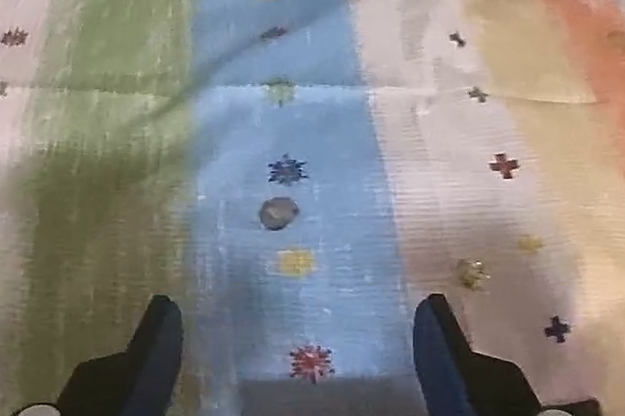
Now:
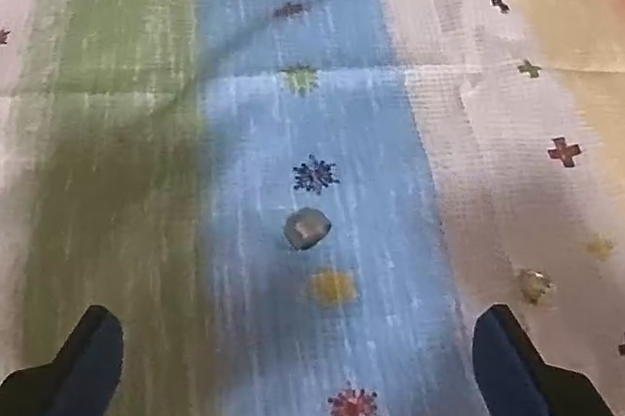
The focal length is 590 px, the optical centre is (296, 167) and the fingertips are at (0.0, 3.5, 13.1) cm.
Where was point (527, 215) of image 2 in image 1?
[468, 216]
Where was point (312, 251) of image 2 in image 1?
[282, 232]
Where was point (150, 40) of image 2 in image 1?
[152, 51]
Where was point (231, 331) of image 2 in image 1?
[209, 292]
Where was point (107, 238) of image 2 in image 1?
[108, 211]
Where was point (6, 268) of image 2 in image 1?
[18, 230]
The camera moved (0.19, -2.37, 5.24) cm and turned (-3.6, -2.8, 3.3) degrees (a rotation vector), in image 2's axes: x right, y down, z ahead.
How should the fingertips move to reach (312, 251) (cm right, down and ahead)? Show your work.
Same point in image 1: (282, 232)
Lens distortion: small
Without the rotation = (282, 232) rotated by (3.6, 2.8, -3.3) degrees = (314, 195)
Shift in y = 195 - 251 = -56 px
Pixels from centre = 195 - 167 = 28 px
Depth = (focal length × move down - pixels from centre × move ahead) / shift = (590 × (-2.37) - 28 × 5.24) / (-56) = (-1398.3 - 146.72) / (-56) = -1545.02 / (-56) = 27.6 cm
Right of the camera = (x - centre x) × depth / focal length = (312 - 296) × 27.6 / 590 = 0.7 cm
Down from the camera = (y - centre y) × depth / focal length = (251 - 167) × 27.6 / 590 = 3.9 cm
From the fingertips = (right, down, depth) - fingertips = (0.7, 3.9, 27.6) - (0.0, 3.5, 13.1) = (0.7, 0.4, 14.5) cm
Between the fingers? no
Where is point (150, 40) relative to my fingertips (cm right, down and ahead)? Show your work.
Same point in image 1: (152, 51)
Lens distortion: small
Without the rotation = (152, 51) rotated by (3.6, 2.8, -3.3) degrees = (173, 21)
Shift in x = 173 - 150 = 23 px
Pixels from centre = 173 - 296 = -123 px
Depth = (focal length × move right - pixels from centre × move ahead) / shift = (590 × 0.19 - (-123) × 5.24) / 23 = (112.1 - (-644.52)) / 23 = 756.62 / 23 = 32.9 cm
Right of the camera ≈ -8.5 cm
Down from the camera ≈ -7.4 cm
From the fingertips = (right, down, depth) - fingertips = (-8.5, -7.4, 32.9) - (0.0, 3.5, 13.1) = (-8.5, -10.9, 19.8) cm
Between the fingers? no
